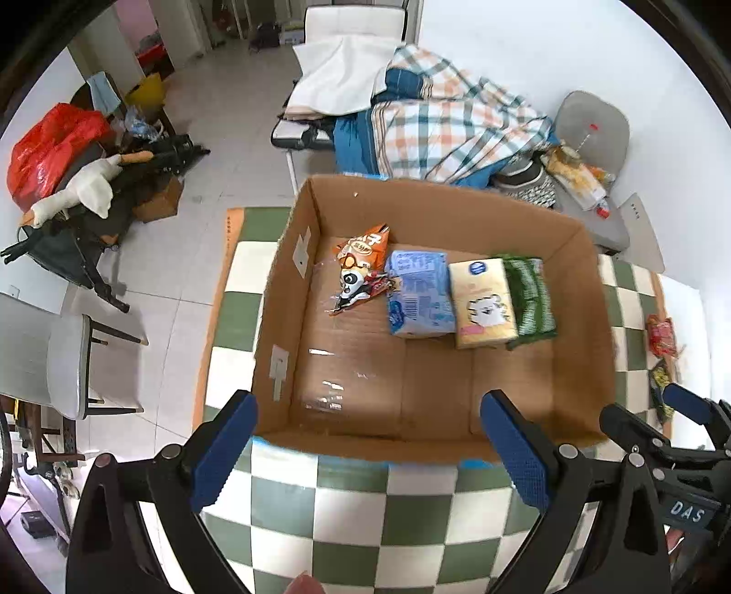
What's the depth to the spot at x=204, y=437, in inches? 2.8 in
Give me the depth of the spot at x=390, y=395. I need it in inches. 11.4 in
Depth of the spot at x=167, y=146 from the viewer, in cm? 105.8 cm
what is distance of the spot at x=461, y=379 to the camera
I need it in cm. 29.6 cm
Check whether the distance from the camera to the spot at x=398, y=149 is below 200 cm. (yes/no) yes
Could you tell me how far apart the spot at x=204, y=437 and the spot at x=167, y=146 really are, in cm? 173.2 cm
